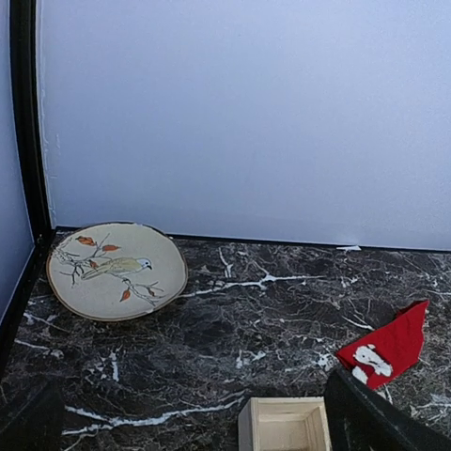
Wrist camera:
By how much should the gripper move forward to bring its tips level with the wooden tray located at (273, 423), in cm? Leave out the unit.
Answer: 12.2
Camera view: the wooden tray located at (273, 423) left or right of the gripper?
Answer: right
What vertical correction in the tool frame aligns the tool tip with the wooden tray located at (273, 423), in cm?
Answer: down by 22.7
